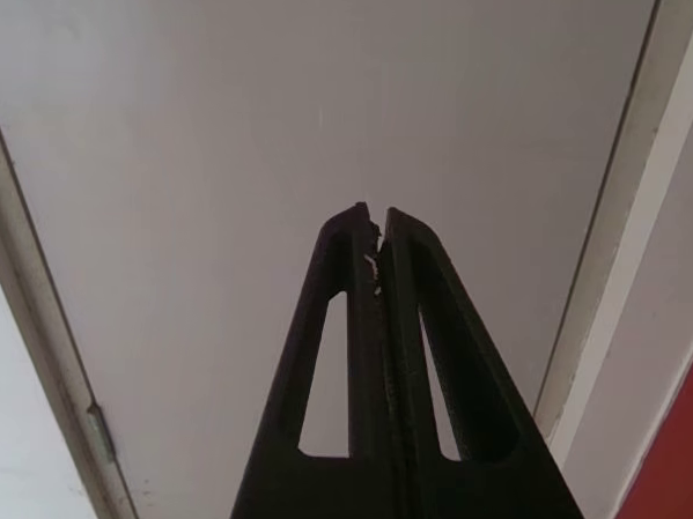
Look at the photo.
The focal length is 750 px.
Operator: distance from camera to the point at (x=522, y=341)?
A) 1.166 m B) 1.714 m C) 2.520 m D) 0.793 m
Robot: D
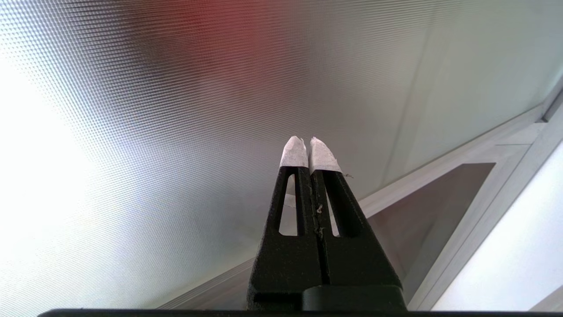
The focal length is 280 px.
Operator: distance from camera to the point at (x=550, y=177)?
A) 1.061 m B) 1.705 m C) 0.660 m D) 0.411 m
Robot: D
